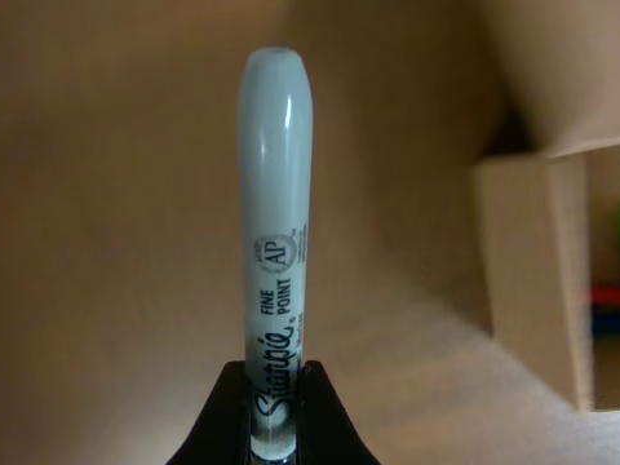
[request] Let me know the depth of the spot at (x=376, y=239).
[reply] 31.1 centimeters
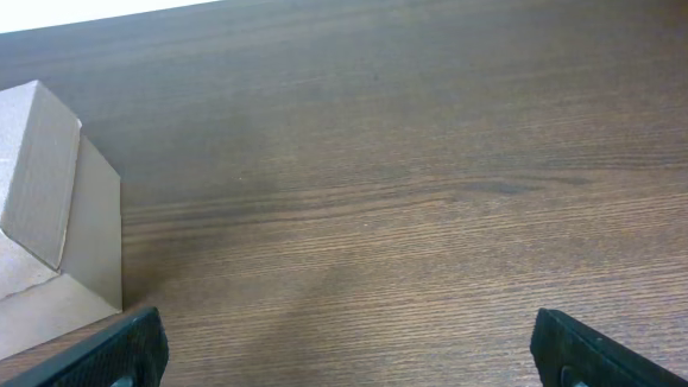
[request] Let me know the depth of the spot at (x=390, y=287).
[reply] 24.4 centimeters
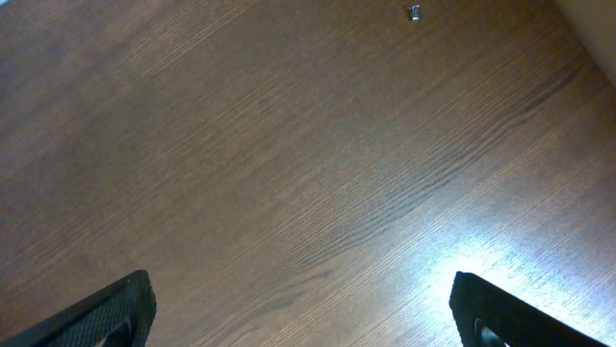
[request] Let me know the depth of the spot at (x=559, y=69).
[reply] 34.7 centimeters
